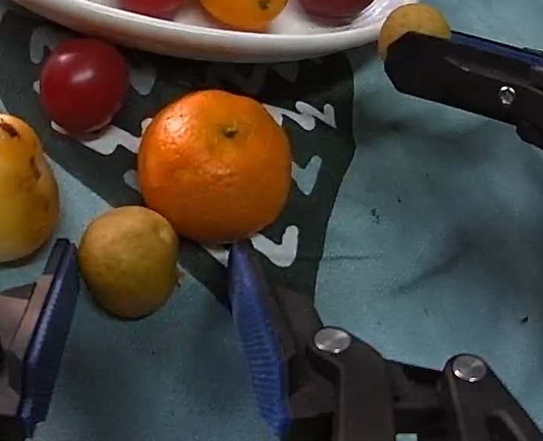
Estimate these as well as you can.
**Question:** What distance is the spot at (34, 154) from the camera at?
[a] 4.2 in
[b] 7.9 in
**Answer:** a

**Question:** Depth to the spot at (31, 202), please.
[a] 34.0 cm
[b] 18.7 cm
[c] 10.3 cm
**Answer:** c

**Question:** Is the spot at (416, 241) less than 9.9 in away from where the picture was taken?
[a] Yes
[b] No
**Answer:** a

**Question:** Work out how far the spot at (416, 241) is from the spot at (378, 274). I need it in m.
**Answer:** 0.023 m

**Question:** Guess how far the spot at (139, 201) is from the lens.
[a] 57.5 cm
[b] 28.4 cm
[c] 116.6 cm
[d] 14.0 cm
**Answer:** d

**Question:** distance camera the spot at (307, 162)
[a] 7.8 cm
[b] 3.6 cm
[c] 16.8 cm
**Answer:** c

